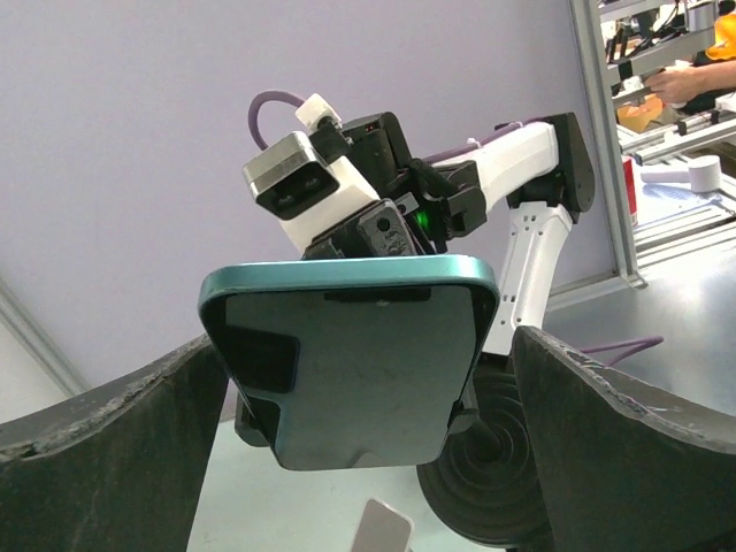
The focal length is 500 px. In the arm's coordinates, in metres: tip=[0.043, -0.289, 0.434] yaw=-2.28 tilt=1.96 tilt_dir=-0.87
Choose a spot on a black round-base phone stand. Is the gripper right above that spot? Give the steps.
Black round-base phone stand: pixel (480, 482)
Going straight down, the gripper lands at: (399, 407)
Gap right in the picture ~ 0.003 m
Gap up in the picture ~ 0.092 m, after correcting for the viewing angle (in raw pixels, the point is below the landing spot)
Picture right, in the arm's axes = (cos(yaw), sin(yaw)) = (cos(-2.28), sin(-2.28)) = (-0.651, -0.759)
Picture up, in the arm's axes = (-sin(yaw), cos(yaw)) = (0.759, -0.651)
Move = gap right * picture right + gap up * picture up = 0.003 * (-0.651, -0.759) + 0.092 * (0.759, -0.651) = (0.068, -0.062) m
Target = tip + move = (0.043, -0.289) + (0.068, -0.062) = (0.111, -0.351) m
Distance to move = sqrt(0.068**2 + (-0.062)**2) = 0.092 m
Lined up (within 0.02 m)? 0.092 >= 0.02, so no
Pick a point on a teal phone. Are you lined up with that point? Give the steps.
Teal phone: pixel (347, 336)
Going straight down, the gripper lands at: (399, 407)
Gap right in the picture ~ 0.002 m
Gap up in the picture ~ -0.024 m, after correcting for the viewing angle (in raw pixels, the point is above the landing spot)
Picture right, in the arm's axes = (cos(yaw), sin(yaw)) = (cos(-2.28), sin(-2.28)) = (-0.651, -0.759)
Picture up, in the arm's axes = (-sin(yaw), cos(yaw)) = (0.759, -0.651)
Move = gap right * picture right + gap up * picture up = 0.002 * (-0.651, -0.759) + (-0.024) * (0.759, -0.651) = (-0.020, 0.014) m
Target = tip + move = (0.043, -0.289) + (-0.020, 0.014) = (0.023, -0.275) m
Distance to move = sqrt((-0.020)**2 + 0.014**2) = 0.024 m
Lined up (within 0.02 m)? 0.024 >= 0.02, so no
